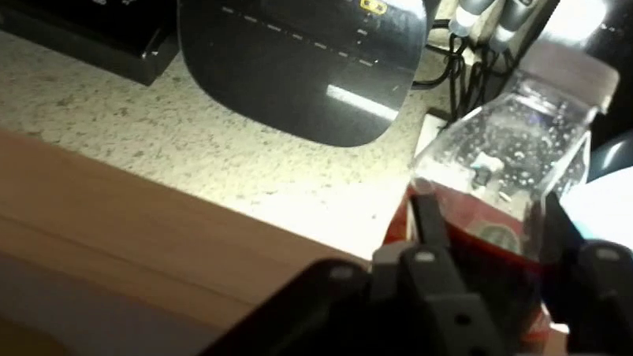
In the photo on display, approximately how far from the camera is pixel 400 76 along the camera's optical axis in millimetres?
594

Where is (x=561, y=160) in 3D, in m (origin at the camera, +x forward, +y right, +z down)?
(0.162, 0.071, -0.005)

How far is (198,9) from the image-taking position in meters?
0.601

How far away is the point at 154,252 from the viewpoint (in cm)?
32.3

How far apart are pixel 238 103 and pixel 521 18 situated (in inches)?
15.40

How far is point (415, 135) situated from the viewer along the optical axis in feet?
2.551

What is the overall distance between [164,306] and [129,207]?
0.207 feet

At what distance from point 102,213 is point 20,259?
4.4cm

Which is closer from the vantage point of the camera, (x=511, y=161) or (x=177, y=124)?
(x=511, y=161)

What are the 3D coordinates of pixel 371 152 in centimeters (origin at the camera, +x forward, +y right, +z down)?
(75.0, 7.3, -3.3)

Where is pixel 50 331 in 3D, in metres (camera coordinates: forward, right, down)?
(0.372, -0.160, 0.093)

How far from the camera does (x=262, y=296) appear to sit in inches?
12.61

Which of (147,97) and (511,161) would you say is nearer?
(511,161)

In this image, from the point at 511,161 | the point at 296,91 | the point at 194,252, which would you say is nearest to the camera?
the point at 511,161

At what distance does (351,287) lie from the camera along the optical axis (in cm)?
11.6

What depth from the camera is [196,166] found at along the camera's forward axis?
0.688 metres

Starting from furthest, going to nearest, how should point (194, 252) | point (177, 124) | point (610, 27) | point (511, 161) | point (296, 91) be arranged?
1. point (177, 124)
2. point (296, 91)
3. point (610, 27)
4. point (194, 252)
5. point (511, 161)

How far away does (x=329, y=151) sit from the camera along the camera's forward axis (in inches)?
28.96

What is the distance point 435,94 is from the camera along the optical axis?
81.3 cm

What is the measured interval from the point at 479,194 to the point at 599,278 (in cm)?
4.9

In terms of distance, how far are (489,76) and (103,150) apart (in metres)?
0.519

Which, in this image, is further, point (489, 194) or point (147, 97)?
point (147, 97)

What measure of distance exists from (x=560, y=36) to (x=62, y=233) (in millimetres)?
473
